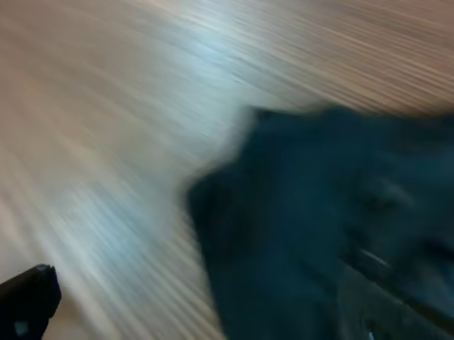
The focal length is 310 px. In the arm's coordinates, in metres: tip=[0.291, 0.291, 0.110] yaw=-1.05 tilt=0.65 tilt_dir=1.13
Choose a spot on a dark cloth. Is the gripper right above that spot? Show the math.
Dark cloth: at (305, 227)
Going straight down, the gripper lands at: (271, 236)
Offset right in the picture: about 0.021 m
Offset up in the picture: about 0.007 m
Picture right, in the arm's axes = (cos(yaw), sin(yaw)) = (cos(-1.05), sin(-1.05)) = (0.498, -0.867)
Picture up, in the arm's axes = (-sin(yaw), cos(yaw)) = (0.867, 0.498)
Move = offset right * picture right + offset up * picture up = 0.021 * (0.498, -0.867) + 0.007 * (0.867, 0.498) = (0.017, -0.015) m
Goal = tip + move = (0.291, 0.291) + (0.017, -0.015) = (0.308, 0.276) m
Length of the move = sqrt(0.017^2 + (-0.015)^2) = 0.023 m
Lined up (within 0.02 m)? 0.023 >= 0.02, so no
